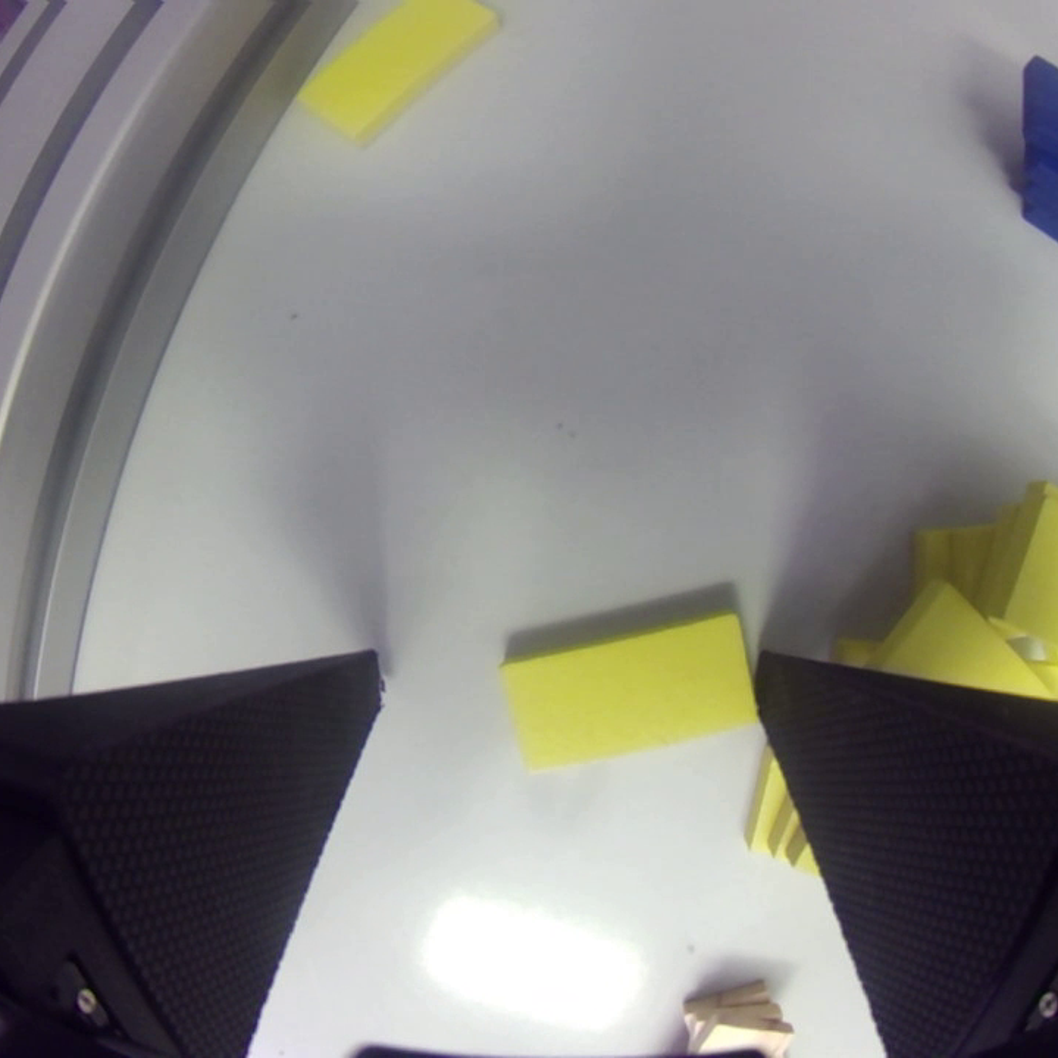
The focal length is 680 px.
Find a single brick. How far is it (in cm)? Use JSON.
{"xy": [629, 689], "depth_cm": 11.2}
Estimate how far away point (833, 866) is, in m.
0.081
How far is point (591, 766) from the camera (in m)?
0.117
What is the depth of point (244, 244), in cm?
12.2
